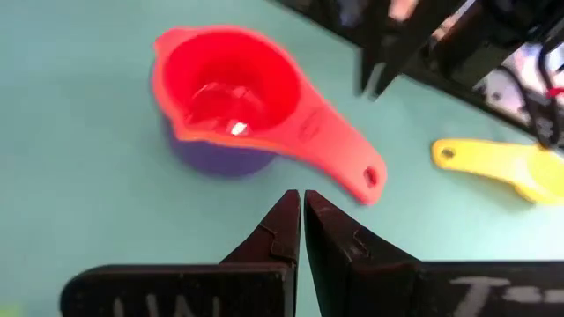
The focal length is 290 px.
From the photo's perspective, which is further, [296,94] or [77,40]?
[77,40]

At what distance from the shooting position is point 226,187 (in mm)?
188

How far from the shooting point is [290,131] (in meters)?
0.144

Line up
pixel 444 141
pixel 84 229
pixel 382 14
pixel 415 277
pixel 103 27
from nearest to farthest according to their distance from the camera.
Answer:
1. pixel 415 277
2. pixel 382 14
3. pixel 84 229
4. pixel 103 27
5. pixel 444 141

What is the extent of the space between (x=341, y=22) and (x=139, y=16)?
0.180 m

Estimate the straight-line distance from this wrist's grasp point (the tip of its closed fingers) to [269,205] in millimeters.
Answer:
84

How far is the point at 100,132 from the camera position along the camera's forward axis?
0.596 ft

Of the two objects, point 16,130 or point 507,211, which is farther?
point 507,211

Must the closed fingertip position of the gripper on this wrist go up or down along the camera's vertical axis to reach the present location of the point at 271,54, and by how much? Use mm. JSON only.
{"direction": "up", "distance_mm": 78}

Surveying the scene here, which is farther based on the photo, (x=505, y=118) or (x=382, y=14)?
(x=505, y=118)

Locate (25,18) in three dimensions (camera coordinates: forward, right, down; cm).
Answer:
(20.5, -18.5, -10.0)

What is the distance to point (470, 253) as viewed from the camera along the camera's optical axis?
0.714 ft

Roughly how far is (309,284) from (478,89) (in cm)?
25.7

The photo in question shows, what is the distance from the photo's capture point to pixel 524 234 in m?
0.242

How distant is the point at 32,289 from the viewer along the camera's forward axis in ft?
0.447

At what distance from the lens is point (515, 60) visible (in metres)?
0.294

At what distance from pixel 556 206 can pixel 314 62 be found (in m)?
0.267

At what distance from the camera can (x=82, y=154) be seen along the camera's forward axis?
0.172 metres

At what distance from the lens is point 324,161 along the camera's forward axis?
145 millimetres

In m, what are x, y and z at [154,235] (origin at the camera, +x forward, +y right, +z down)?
(0.162, -0.072, 0.045)

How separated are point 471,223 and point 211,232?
0.206 m

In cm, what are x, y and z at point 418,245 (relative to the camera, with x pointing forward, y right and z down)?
(20.8, 10.0, 6.5)

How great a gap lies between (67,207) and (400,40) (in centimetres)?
18.4

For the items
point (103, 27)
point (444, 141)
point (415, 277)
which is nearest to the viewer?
point (415, 277)

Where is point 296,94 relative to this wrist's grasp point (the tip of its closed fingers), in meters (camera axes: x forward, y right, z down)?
(0.049, -0.002, -0.053)

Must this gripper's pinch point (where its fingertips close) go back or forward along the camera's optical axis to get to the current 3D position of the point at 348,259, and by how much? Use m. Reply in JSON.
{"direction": "back", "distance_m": 0.049}

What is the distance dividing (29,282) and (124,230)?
0.045 m
